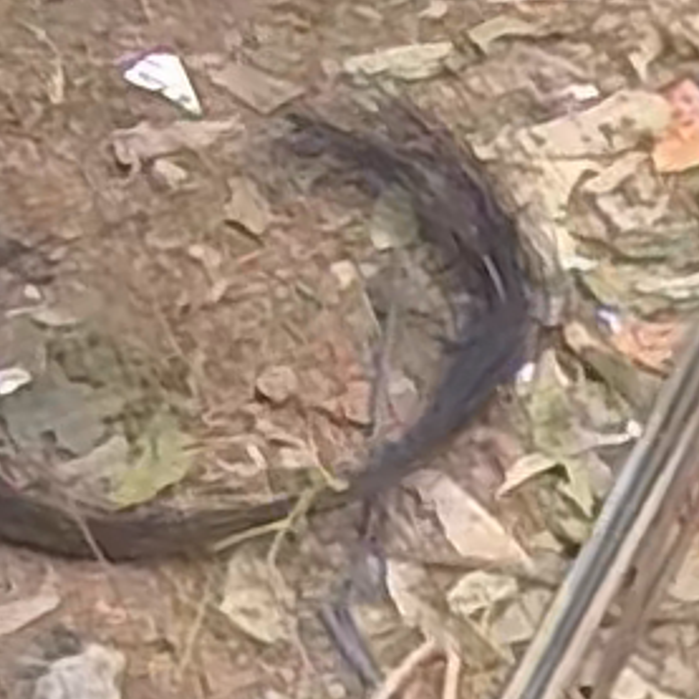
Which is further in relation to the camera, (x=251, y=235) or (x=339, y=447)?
(x=251, y=235)

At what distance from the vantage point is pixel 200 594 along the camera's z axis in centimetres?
100.0

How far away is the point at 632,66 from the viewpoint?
1608mm

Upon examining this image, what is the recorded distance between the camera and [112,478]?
1059mm

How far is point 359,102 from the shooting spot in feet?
4.85

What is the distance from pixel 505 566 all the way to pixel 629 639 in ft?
0.30

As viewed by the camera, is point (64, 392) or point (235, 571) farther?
point (64, 392)

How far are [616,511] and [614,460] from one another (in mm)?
52

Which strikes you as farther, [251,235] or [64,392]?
[251,235]

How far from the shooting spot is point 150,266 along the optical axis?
48.35 inches

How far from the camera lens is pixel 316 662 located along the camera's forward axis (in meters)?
0.98

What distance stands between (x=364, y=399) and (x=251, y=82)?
1.505 ft

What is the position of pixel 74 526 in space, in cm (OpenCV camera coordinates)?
(-18.2, 11.7, 102.2)

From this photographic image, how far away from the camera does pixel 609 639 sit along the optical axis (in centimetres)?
102.9

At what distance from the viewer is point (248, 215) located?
4.319 feet

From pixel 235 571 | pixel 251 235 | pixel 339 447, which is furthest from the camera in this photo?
pixel 251 235

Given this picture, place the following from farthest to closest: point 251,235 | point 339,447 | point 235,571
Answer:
point 251,235 → point 339,447 → point 235,571

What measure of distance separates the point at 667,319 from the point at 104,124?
528 mm

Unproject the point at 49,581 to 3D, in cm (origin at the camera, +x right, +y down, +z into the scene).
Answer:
(-19.2, 14.8, 98.6)

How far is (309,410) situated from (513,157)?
42.9 centimetres

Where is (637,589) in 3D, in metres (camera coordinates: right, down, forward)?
(0.194, 0.162, 1.067)

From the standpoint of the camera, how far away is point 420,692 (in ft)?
3.17

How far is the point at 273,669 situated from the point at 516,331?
0.38m
